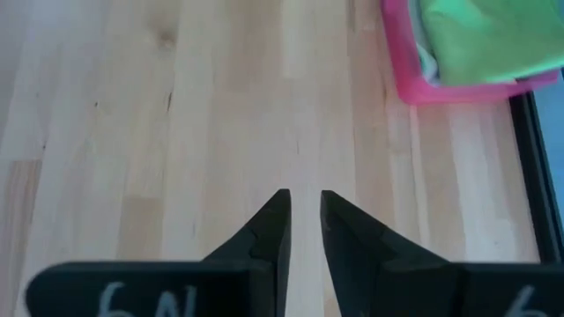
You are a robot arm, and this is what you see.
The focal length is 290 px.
Query: In its own camera frame, must the tool tip rise or drop to point straight at the green towel seen at 496,38?
A) down B) up
Result: B) up
Query: The green towel seen at 496,38, left of the hand or right of it?
A) left B) right
Result: B) right
Query: How much farther forward along the approach axis is the green towel seen at 496,38 than the fingertips?
A) 0.135 m B) 0.610 m C) 0.287 m D) 0.063 m
Result: C) 0.287 m
